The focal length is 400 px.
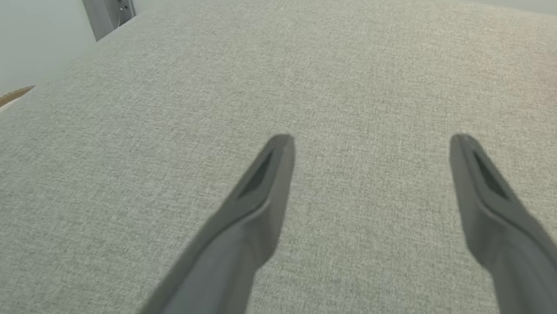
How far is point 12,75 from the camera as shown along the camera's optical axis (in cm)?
69.7

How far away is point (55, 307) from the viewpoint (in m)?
0.212

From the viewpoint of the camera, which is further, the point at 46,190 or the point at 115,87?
the point at 115,87

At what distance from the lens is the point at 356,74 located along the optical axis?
1.011 feet

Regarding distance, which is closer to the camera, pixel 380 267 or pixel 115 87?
pixel 380 267

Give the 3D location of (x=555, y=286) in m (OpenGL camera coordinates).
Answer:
(0.045, -0.022, -0.058)

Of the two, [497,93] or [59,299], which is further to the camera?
[497,93]

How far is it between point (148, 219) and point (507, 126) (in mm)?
240

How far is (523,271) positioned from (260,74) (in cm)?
27.3

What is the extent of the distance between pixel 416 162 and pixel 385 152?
0.021 metres

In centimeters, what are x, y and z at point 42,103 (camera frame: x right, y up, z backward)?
(-17.4, 4.1, -32.3)

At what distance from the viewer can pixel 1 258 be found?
229 millimetres

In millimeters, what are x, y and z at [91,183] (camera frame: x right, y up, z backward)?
(-108, -15, -253)

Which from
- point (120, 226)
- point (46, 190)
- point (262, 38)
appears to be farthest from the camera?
point (262, 38)

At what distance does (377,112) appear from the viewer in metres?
0.274

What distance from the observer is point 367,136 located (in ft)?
0.850

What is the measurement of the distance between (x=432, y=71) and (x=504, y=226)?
26.5 cm

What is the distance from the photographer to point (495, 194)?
0.078 m

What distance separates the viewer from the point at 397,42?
1.136 feet

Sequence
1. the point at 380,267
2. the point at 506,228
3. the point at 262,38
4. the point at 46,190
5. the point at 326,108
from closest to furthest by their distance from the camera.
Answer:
the point at 506,228 → the point at 380,267 → the point at 46,190 → the point at 326,108 → the point at 262,38

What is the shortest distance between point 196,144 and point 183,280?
0.662 feet

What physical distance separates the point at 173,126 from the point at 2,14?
1.798 ft

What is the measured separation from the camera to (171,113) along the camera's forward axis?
0.954 ft
